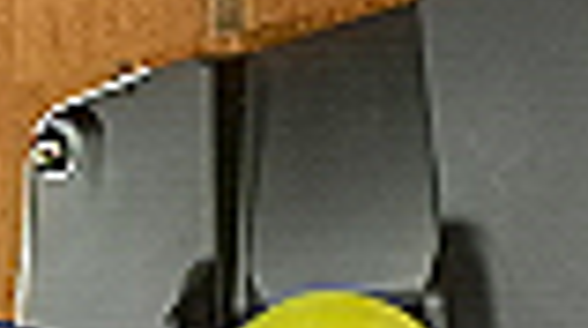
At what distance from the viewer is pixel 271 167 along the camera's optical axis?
0.568m

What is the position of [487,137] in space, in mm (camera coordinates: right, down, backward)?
(128, -17, -434)

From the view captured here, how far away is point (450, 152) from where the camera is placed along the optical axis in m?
0.445

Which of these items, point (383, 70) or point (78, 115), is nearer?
point (383, 70)

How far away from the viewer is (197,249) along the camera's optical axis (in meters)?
0.548

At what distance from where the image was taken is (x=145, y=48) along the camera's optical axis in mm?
1002

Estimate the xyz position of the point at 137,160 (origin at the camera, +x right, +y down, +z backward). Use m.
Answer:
(-0.134, -0.003, -0.605)

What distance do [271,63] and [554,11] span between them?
26.0 cm

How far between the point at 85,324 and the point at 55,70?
2.012 ft

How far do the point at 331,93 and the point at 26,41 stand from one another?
2.471 ft

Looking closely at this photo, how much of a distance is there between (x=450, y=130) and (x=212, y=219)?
0.208 m

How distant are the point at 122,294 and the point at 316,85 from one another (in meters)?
0.241

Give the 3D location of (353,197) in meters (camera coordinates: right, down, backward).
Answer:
(0.047, 0.026, -0.517)

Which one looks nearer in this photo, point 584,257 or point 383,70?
point 584,257

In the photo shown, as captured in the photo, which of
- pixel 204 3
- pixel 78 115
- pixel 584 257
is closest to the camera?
pixel 584 257

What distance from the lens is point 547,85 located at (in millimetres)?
422

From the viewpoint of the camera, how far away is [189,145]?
0.577 m

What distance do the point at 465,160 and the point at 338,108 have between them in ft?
0.468

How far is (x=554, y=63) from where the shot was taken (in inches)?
16.63

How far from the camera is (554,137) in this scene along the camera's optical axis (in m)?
0.413

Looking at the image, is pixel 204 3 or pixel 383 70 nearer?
pixel 383 70

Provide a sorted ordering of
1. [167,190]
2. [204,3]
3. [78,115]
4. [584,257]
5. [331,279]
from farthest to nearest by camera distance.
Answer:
1. [204,3]
2. [78,115]
3. [167,190]
4. [331,279]
5. [584,257]

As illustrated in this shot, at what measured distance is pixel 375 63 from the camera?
54.4cm
